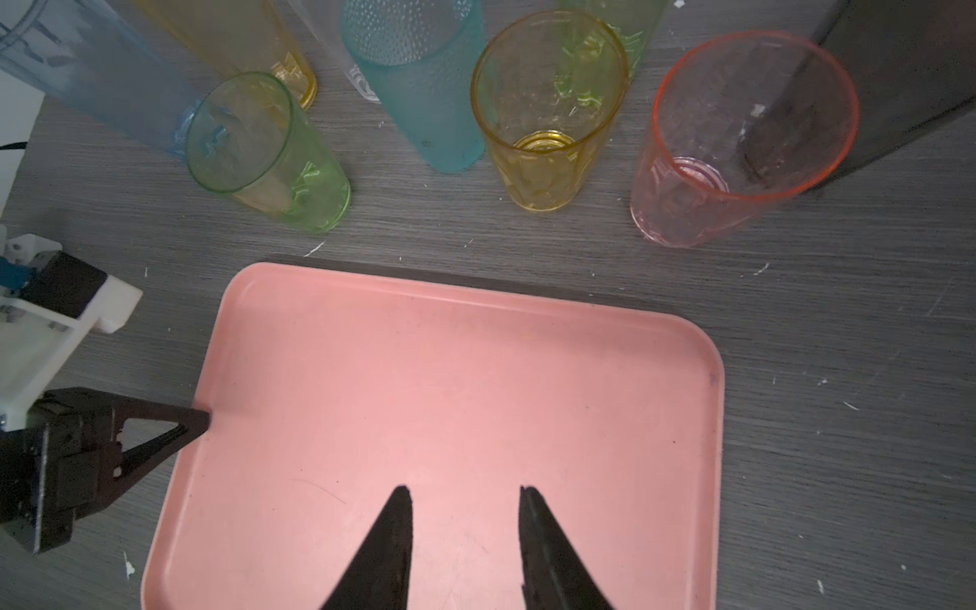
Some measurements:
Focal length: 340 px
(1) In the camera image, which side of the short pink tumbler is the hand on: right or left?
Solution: left
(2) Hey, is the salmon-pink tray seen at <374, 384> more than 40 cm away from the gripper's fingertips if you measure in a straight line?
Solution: No.
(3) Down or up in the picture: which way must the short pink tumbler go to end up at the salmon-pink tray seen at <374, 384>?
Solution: down
